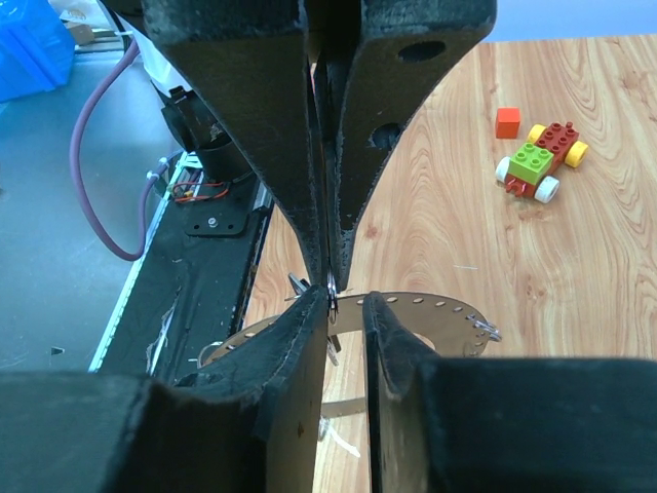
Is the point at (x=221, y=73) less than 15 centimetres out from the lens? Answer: Yes.
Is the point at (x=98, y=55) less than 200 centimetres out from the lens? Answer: Yes.
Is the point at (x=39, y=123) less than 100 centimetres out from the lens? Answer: Yes.
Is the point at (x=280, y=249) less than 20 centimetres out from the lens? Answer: No.
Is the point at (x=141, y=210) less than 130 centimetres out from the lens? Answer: Yes.
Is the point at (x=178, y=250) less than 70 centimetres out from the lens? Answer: Yes.
